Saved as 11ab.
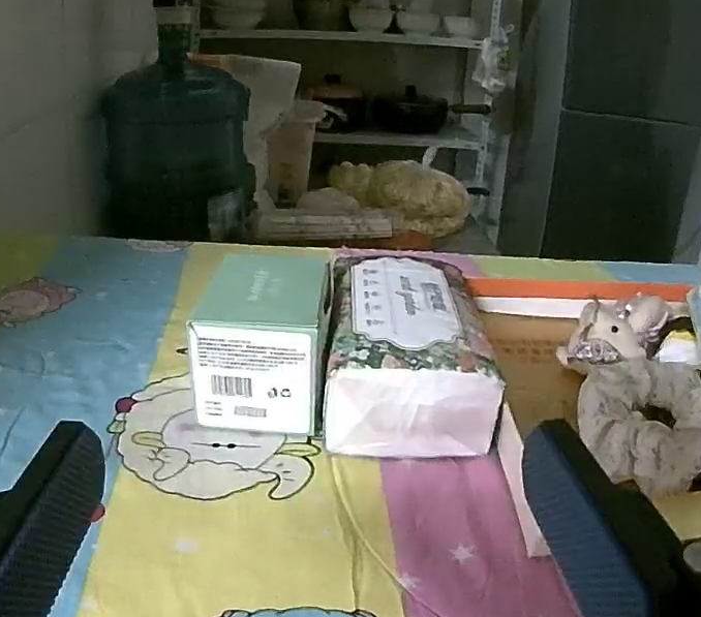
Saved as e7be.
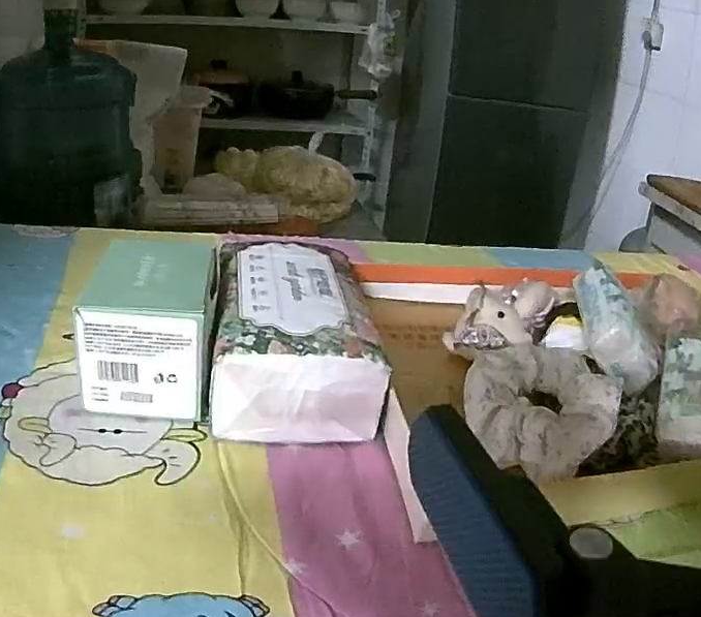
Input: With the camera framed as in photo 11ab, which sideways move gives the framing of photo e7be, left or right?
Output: right
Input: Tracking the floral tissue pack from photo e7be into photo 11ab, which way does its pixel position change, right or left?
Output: right
